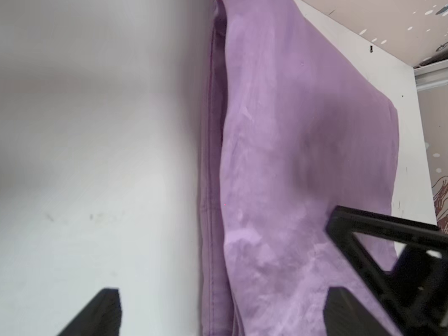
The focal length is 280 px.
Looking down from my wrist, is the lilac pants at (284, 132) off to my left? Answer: No
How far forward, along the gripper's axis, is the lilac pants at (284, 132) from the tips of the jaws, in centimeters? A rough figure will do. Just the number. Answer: 13
